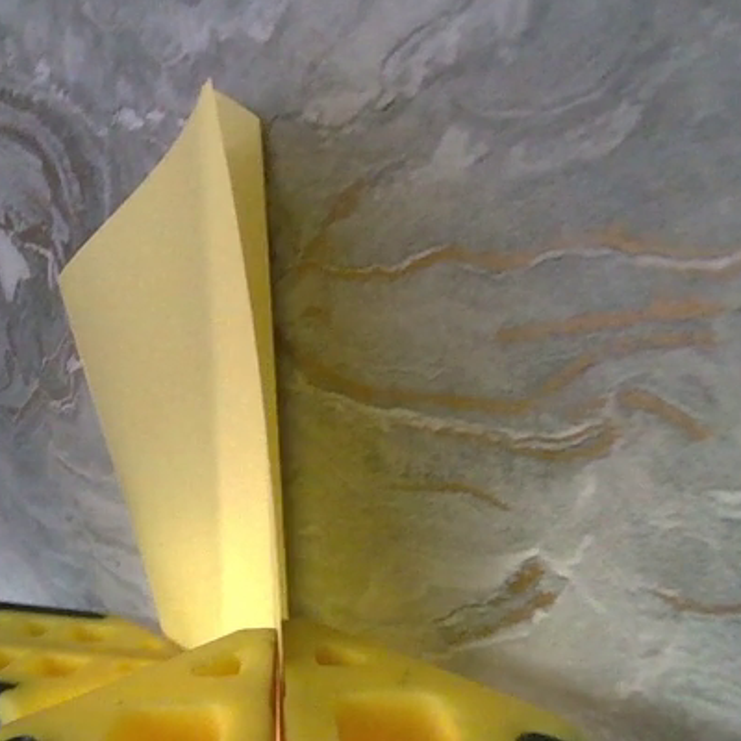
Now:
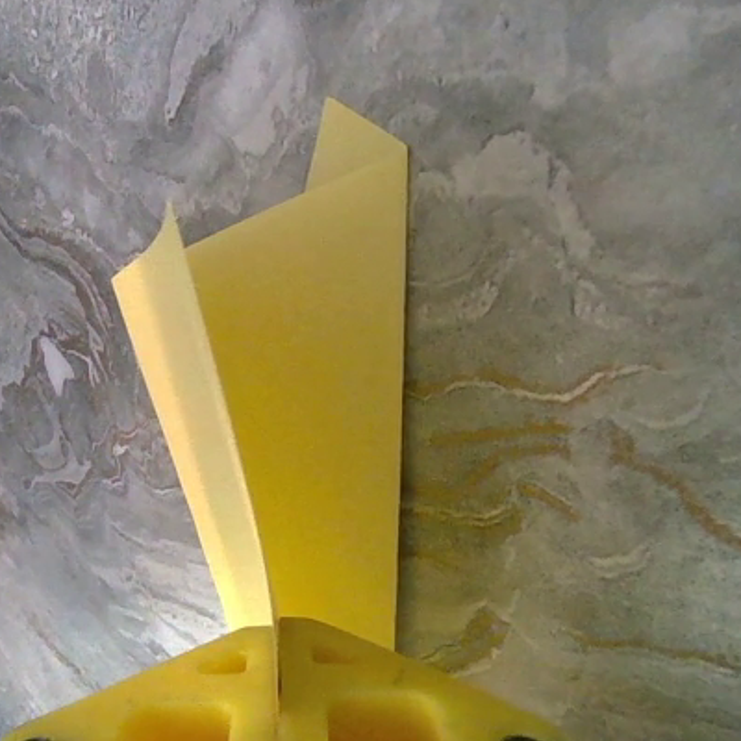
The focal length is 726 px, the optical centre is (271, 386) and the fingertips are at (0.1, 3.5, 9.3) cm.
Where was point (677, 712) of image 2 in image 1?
out of view
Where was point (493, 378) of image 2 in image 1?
[609, 242]
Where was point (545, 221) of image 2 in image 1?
out of view
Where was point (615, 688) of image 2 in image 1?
[714, 667]
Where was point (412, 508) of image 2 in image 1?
[452, 427]
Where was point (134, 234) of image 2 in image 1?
[124, 84]
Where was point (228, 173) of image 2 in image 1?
out of view
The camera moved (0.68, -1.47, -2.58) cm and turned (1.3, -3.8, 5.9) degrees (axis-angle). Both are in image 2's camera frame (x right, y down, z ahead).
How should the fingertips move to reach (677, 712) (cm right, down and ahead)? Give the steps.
Match in image 1: out of view, so can't triangulate
Depth ≈ 8.8 cm
Right of the camera = (x - centre x) * depth / focal length = (677 - 271) * 8.8 / 726 = 4.9 cm
Down from the camera = (y - centre y) * depth / focal length = (712 - 386) * 8.8 / 726 = 4.0 cm
Offset = (right, down, depth) - fingertips = (4.9, 4.0, 8.8) - (0.1, 3.5, 9.3) = (4.8, 0.5, -0.5) cm
Between the fingers? maybe
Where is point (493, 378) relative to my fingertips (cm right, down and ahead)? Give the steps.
Match in image 1: (609, 242)
Lens distortion: small
Corrected for the turn = (609, 242) rotated by (-1.3, 3.8, -5.9) degrees = (651, 217)
Disparity in y = 217 - 378 = -161 px
Pixels from centre = 217 - 386 = -169 px
Depth = (focal length * move down - pixels from centre * move ahead) / disparity = (726 * (-1.47) - (-169) * (-2.58)) / (-161) = (-1067.22 - 436.02) / (-161) = -1503.24 / (-161) = 9.3 cm
Right of the camera = (x - centre x) * depth / focal length = (493 - 271) * 9.3 / 726 = 2.8 cm
Down from the camera = (y - centre y) * depth / focal length = (378 - 386) * 9.3 / 726 = -0.1 cm
Offset = (right, down, depth) - fingertips = (2.8, -0.1, 9.3) - (0.1, 3.5, 9.3) = (2.7, -3.6, 0.0) cm
Between the fingers? no
